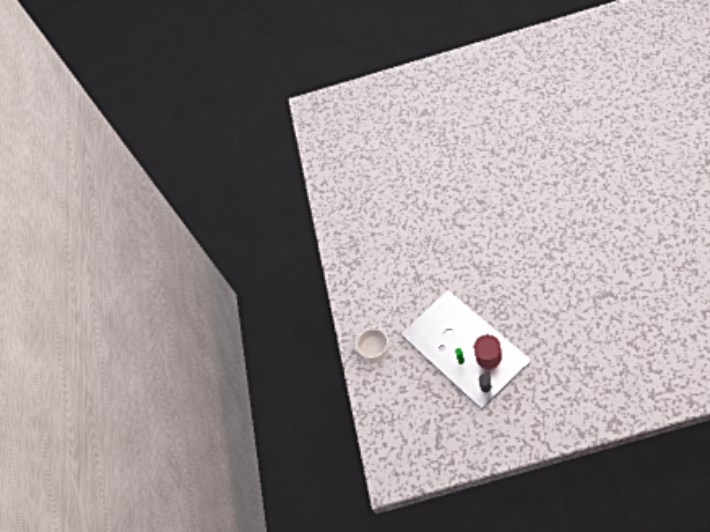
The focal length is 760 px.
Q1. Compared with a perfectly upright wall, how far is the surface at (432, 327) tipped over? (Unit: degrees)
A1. 90

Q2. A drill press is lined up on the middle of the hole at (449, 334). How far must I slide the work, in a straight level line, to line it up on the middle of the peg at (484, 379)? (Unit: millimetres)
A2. 100

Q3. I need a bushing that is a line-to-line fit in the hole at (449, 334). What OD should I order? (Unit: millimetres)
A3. 19

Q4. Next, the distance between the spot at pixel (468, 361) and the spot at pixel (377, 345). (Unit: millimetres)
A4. 142

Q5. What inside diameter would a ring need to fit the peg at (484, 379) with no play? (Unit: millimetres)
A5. 17

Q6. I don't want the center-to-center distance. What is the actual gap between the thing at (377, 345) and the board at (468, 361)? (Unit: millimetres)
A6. 21

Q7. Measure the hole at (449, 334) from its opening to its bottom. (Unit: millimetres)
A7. 6

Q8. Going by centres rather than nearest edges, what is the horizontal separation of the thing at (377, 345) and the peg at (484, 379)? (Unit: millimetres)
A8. 180

